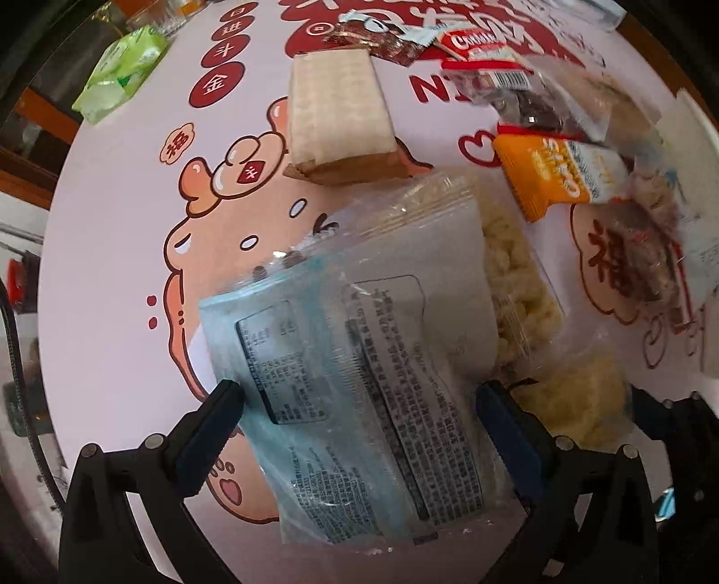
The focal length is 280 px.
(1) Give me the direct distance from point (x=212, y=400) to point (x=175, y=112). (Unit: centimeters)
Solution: roughly 24 cm
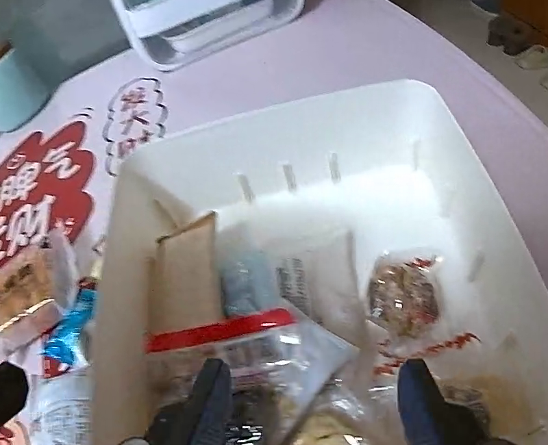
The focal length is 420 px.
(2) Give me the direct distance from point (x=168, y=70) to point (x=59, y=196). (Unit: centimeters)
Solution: roughly 24 cm
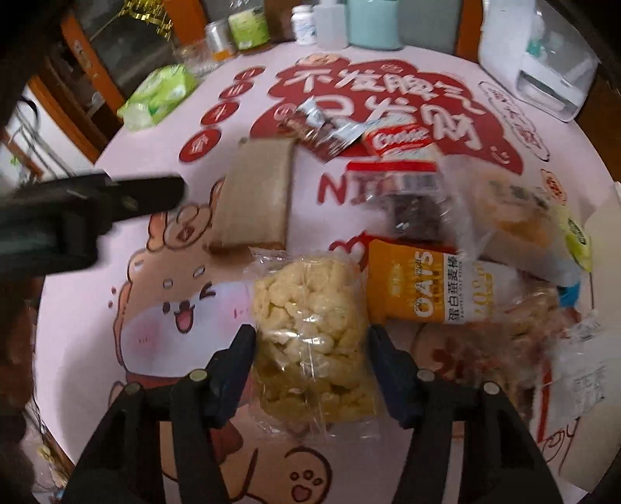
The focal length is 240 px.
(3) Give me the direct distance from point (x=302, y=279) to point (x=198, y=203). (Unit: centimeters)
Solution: roughly 14 cm
